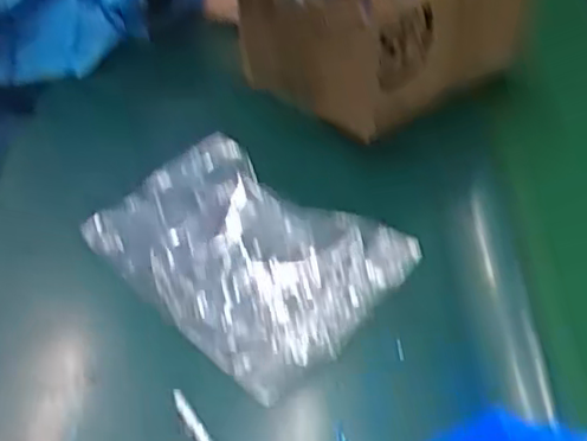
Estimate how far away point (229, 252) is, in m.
0.476
